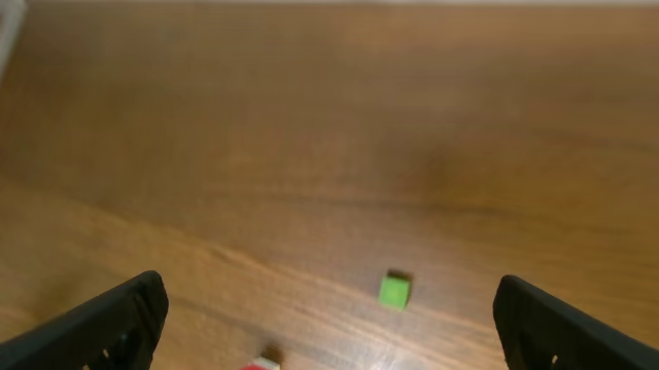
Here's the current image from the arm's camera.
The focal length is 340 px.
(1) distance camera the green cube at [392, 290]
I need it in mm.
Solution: 333 mm
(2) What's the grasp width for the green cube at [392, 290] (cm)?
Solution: 2.7 cm
